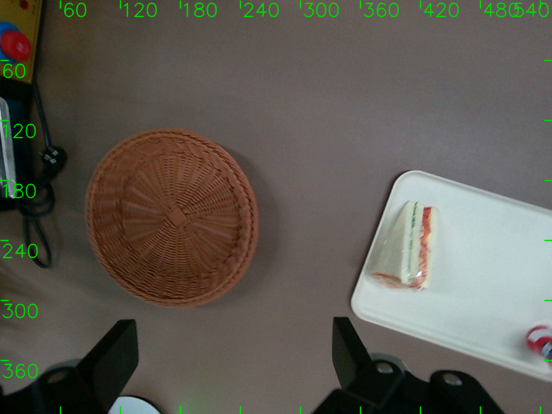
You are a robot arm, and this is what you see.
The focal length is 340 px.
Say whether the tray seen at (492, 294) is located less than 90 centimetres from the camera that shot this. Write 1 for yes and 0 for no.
1
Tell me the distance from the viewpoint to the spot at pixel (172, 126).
about 57.1 centimetres
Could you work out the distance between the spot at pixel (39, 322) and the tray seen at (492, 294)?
about 84.5 centimetres
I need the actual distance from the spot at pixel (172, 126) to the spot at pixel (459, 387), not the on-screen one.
about 56.6 centimetres
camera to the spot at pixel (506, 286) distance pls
about 54.3 centimetres
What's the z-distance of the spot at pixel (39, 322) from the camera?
about 66.8 centimetres
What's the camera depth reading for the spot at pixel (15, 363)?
about 68.9 centimetres
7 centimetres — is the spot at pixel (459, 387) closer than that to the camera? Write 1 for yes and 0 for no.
0
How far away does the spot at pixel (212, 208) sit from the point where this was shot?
about 57.0 centimetres
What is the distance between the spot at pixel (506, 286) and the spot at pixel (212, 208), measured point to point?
about 50.2 centimetres
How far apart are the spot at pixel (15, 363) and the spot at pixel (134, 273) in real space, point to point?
about 37.0 centimetres
